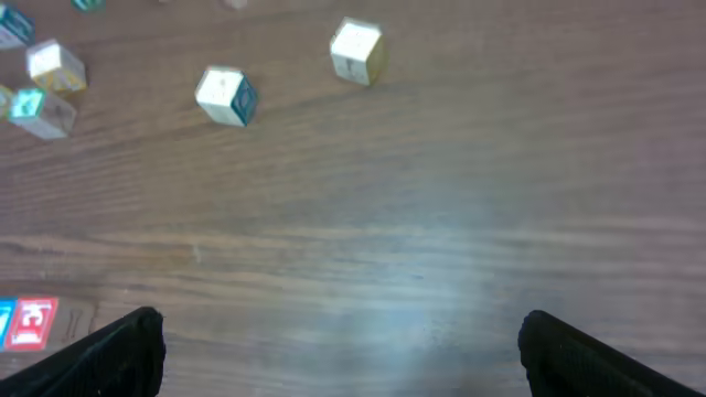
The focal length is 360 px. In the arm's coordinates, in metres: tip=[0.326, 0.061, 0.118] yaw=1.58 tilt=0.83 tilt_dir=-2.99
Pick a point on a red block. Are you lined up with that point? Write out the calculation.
Red block: at (34, 322)
Spot straight below the gripper: (383, 336)
Gap right in the picture ≈ -0.217 m
Gap up in the picture ≈ 0.007 m
Picture right, in the arm's axes = (cos(yaw), sin(yaw)) = (cos(1.58), sin(1.58)) = (-0.009, 1.000)
Picture up, in the arm's axes = (-sin(yaw), cos(yaw)) = (-1.000, -0.009)
Move = gap right · picture right + gap up · picture up = -0.217 · (-0.009, 1.000) + 0.007 · (-1.000, -0.009) = (-0.005, -0.217) m
Goal = tip + move = (0.326, 0.061) + (-0.005, -0.217) = (0.321, -0.156) m
Length of the move = √((-0.005)² + (-0.217)²) = 0.217 m
Lined up (within 0.02 m)? 0.217 ≥ 0.02, so no
